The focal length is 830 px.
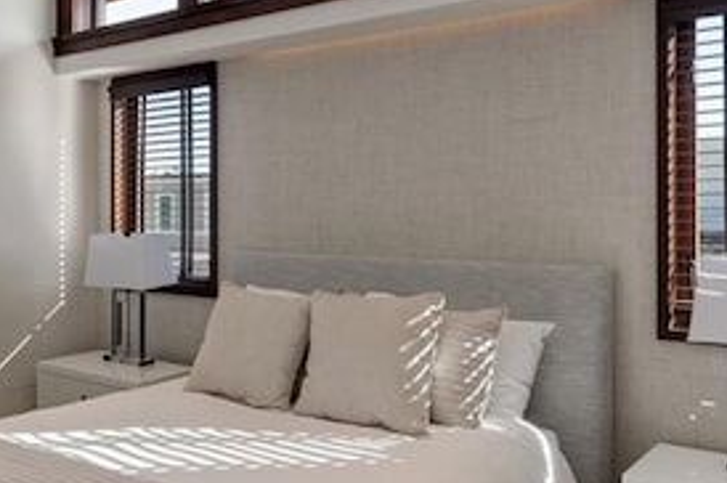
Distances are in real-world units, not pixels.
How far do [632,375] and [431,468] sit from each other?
1.09 metres

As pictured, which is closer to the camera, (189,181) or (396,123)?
(396,123)

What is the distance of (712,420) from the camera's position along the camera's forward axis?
309 centimetres

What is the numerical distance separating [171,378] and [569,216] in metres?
1.94

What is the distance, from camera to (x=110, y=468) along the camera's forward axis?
2.21 m

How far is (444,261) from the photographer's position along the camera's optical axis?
11.5ft

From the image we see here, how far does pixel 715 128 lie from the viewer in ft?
10.3

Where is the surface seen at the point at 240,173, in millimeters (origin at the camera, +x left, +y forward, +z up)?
(632, 4135, 342)

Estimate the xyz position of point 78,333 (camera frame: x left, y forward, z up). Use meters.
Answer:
(1.66, 4.63, -0.53)

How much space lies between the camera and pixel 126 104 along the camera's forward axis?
4.62 meters

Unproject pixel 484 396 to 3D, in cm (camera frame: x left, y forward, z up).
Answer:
(-38, 296, -52)

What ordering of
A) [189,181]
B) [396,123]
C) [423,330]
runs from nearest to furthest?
[423,330] < [396,123] < [189,181]

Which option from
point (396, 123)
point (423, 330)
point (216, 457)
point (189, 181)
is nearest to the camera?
point (216, 457)

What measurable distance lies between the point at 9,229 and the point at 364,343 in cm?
227

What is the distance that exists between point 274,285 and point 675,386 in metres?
1.64

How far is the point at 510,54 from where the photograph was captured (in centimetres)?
339

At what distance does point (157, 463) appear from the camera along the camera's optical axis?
2.31 m

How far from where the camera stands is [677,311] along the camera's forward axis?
3151mm

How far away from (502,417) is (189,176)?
7.11ft

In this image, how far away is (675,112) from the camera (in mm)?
3153

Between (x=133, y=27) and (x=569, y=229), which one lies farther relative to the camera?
(x=133, y=27)

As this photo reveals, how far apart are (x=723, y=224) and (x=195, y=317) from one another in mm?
2452
